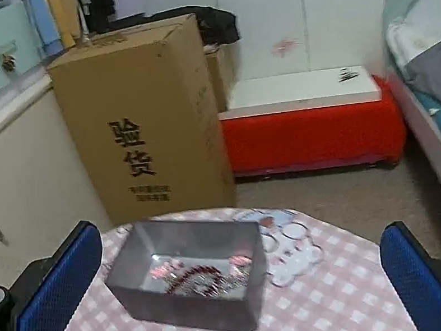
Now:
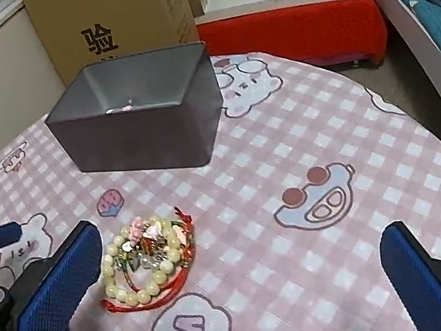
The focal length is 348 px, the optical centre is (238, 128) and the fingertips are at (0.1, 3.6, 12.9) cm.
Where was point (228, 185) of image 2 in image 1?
out of view
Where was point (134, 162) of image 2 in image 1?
[187, 321]
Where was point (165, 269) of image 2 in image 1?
out of view
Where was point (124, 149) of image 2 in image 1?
[174, 304]
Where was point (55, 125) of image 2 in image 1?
[115, 288]
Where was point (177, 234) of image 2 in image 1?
out of view
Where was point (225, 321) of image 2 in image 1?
out of view
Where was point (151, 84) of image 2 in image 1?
[199, 235]
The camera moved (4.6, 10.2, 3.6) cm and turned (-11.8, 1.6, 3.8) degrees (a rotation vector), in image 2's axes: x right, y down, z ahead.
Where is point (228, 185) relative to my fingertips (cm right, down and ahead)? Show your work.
In image 1: out of view, so can't triangulate
Depth by eye ≈ 27.2 cm
Right of the camera = (x - centre x) * depth / focal length = (228 - 238) * 27.2 / 348 = -0.8 cm
Down from the camera = (y - centre y) * depth / focal length = (185 - 128) * 27.2 / 348 = 4.5 cm
Offset = (right, down, depth) - fingertips = (-0.8, 4.5, 27.2) - (0.1, 3.6, 12.9) = (-0.9, 0.9, 14.3) cm
Is that point where the fingertips would close? no
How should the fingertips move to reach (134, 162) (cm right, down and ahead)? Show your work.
In image 1: (187, 321)
Lens distortion: too large to triangulate
Depth by eye ≈ 30.2 cm
Right of the camera ≈ -9.4 cm
Down from the camera ≈ 3.1 cm
Offset = (right, down, depth) - fingertips = (-9.4, 3.1, 30.2) - (0.1, 3.6, 12.9) = (-9.5, -0.5, 17.3) cm
Is that point where the fingertips would close? no
